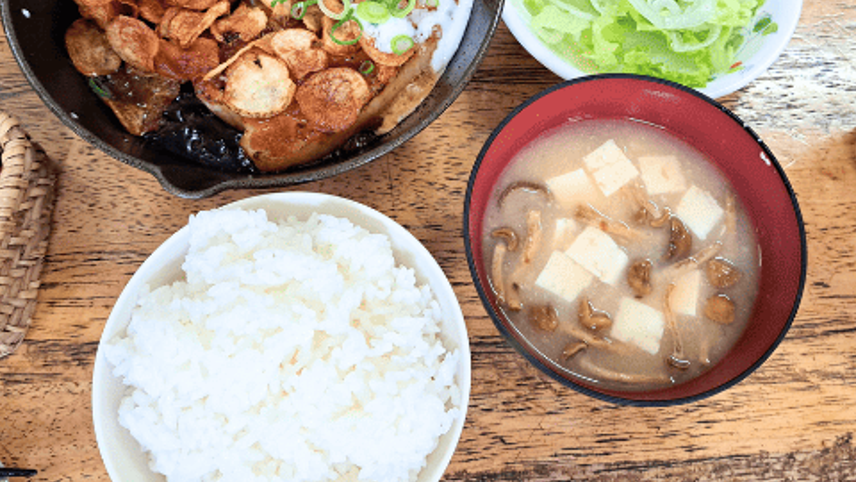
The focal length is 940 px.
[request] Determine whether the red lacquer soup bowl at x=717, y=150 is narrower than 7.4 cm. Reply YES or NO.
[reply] NO
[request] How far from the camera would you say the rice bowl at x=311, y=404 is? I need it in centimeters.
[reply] Close to 28.9 cm.
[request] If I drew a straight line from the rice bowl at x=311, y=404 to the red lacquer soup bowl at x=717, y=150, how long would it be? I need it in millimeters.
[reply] About 164 mm, straight-line.
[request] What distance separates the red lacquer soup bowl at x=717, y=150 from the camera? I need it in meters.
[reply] About 0.331 m.
